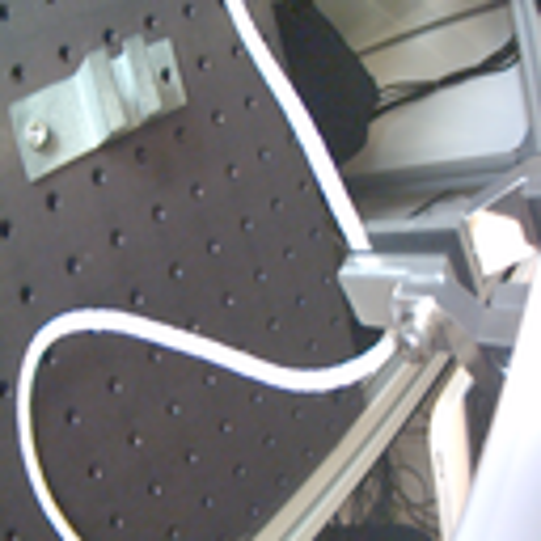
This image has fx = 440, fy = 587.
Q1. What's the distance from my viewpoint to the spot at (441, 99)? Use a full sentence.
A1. By my estimate, the spot at (441, 99) is 92 cm from the camera.

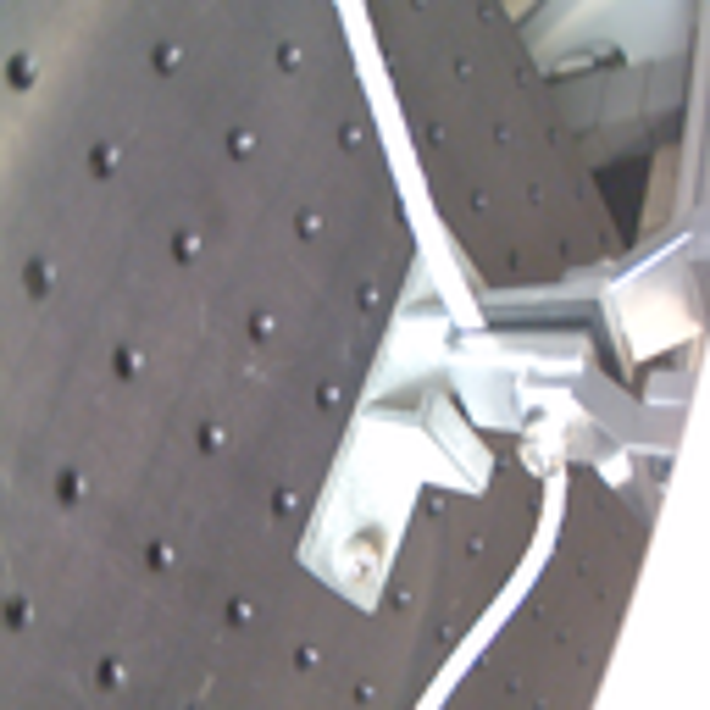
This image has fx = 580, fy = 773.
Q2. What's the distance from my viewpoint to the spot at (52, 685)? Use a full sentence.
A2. By my estimate, the spot at (52, 685) is 11 cm from the camera.

